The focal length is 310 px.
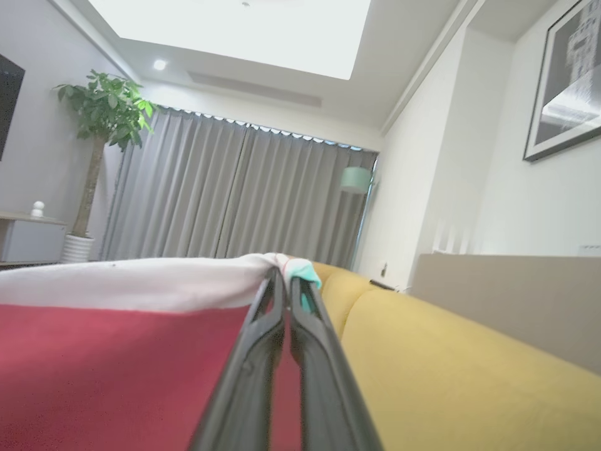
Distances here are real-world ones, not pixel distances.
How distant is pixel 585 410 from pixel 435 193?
144.0 centimetres

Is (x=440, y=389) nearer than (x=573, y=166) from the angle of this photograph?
Yes

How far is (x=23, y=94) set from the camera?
2.297 meters

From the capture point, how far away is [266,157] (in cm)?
370.2

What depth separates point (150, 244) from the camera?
11.685 ft

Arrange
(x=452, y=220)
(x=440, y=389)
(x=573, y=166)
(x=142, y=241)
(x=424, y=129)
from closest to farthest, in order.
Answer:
(x=440, y=389) → (x=573, y=166) → (x=452, y=220) → (x=424, y=129) → (x=142, y=241)

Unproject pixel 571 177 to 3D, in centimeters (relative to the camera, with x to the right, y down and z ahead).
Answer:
(95.0, -16.8, 111.2)

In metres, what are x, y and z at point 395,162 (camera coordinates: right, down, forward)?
(0.800, -0.526, 2.686)

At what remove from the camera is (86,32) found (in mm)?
2760

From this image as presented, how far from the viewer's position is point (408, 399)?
0.584 metres

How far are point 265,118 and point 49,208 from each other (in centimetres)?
241.8

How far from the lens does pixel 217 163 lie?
3680mm

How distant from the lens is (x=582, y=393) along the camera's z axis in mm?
372

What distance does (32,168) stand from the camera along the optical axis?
249.2 centimetres

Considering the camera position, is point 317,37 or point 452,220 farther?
point 317,37

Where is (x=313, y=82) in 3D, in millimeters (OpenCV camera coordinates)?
(120, -1389, 3121)

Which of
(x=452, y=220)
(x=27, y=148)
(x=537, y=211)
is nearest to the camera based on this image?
(x=537, y=211)

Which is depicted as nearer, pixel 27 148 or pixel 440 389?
pixel 440 389

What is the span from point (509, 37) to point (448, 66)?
31.5 centimetres

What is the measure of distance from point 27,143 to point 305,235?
270.7 centimetres

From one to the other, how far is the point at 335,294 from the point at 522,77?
1480mm

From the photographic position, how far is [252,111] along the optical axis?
372.2cm

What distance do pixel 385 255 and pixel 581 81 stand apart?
1.355 m
